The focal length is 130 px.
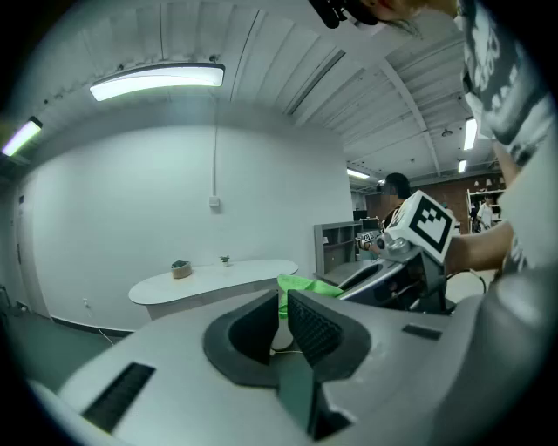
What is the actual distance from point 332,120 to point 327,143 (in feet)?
1.253

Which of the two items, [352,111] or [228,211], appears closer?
[228,211]

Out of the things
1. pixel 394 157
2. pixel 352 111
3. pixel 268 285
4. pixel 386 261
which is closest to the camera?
pixel 386 261

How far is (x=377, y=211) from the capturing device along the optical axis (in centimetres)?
401.7

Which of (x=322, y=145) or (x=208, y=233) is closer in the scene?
(x=208, y=233)

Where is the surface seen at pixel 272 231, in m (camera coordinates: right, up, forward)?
(-0.074, -0.089, 1.400)

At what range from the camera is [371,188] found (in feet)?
13.762

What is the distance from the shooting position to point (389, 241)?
147 millimetres

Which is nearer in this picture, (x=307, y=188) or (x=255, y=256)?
(x=255, y=256)

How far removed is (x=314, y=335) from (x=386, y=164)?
4.528 m

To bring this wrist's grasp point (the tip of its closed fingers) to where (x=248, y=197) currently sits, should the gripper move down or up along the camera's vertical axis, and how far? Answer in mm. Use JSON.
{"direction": "up", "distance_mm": 316}

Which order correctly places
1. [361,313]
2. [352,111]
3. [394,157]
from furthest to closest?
[394,157], [352,111], [361,313]

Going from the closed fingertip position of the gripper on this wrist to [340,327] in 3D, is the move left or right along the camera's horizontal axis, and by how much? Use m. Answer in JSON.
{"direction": "right", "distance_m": 0.021}

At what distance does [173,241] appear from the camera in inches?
39.64

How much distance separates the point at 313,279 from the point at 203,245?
1.355m

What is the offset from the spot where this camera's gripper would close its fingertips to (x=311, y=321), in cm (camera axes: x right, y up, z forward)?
(1.3, -1.0, -3.9)

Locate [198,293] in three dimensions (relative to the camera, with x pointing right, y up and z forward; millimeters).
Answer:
(-446, -392, 605)

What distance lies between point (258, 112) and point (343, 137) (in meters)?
1.609

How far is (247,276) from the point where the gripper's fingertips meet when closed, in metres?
0.837

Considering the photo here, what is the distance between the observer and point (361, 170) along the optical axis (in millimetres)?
3278

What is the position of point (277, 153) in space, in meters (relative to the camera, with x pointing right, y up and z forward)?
(-0.020, 0.826, 1.454)

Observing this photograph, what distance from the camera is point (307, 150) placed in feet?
5.376

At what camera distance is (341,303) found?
76 millimetres

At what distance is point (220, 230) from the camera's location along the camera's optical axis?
1186 millimetres

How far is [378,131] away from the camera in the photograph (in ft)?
5.738

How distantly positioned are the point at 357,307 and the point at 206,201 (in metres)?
1.327

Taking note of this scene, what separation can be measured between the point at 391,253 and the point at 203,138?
1.635 metres
